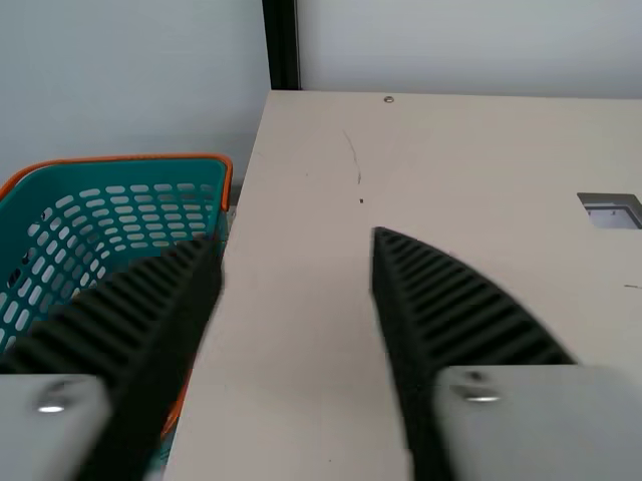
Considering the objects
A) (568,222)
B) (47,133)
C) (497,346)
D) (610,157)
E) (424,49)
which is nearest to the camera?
(497,346)

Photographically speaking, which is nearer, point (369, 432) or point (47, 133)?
point (369, 432)

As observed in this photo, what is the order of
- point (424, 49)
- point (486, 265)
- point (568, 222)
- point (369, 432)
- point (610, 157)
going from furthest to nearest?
point (424, 49)
point (610, 157)
point (568, 222)
point (486, 265)
point (369, 432)

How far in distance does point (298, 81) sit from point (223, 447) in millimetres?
473

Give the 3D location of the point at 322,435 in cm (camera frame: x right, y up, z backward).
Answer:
(0.1, -13.7, -26.4)

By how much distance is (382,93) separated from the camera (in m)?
0.56

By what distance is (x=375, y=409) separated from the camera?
0.28m

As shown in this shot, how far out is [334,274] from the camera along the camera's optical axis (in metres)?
0.35

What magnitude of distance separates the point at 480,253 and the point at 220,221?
0.890 feet

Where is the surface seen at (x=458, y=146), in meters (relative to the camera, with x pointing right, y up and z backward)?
(0.166, 0.106, -0.471)

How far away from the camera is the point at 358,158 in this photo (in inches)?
17.98

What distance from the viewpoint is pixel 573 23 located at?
522 mm

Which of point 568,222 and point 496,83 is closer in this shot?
point 568,222

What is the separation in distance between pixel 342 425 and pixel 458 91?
518 mm

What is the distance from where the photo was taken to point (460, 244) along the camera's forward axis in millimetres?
372

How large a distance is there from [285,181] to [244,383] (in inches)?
8.71

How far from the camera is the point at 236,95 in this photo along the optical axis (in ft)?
2.03

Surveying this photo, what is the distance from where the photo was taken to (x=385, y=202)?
1.342 ft

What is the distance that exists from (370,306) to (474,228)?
0.14 m

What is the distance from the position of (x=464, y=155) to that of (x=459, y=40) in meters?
0.20

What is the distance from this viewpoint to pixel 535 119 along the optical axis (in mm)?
511

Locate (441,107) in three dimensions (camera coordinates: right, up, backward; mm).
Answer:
(164, 172, -529)

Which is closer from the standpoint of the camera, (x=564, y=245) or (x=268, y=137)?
(x=564, y=245)
